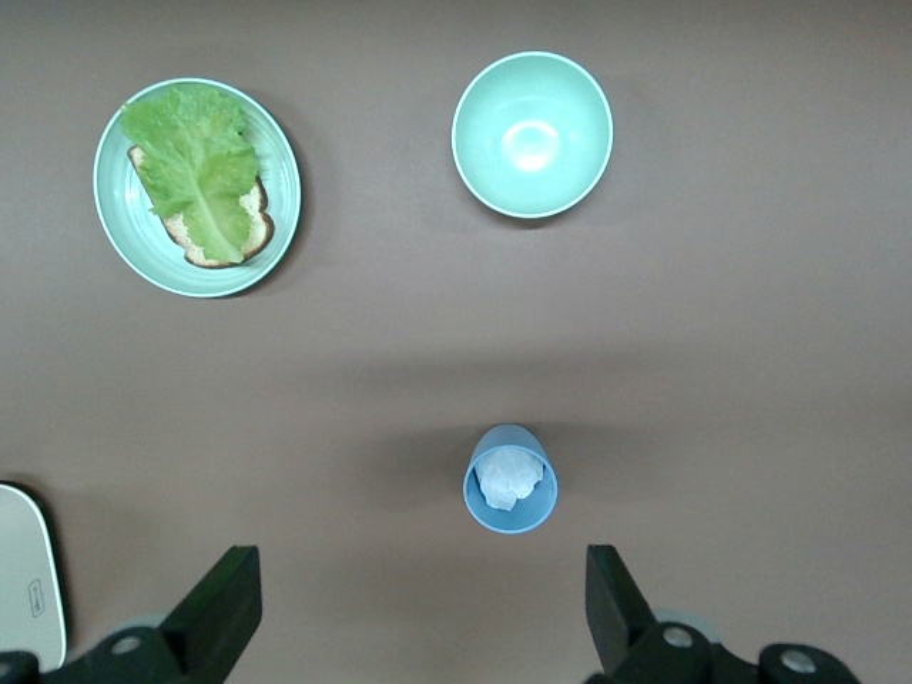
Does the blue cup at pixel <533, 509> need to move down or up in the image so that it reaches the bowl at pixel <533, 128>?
Up
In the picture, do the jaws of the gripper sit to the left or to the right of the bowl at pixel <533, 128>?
Left
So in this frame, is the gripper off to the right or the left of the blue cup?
Left
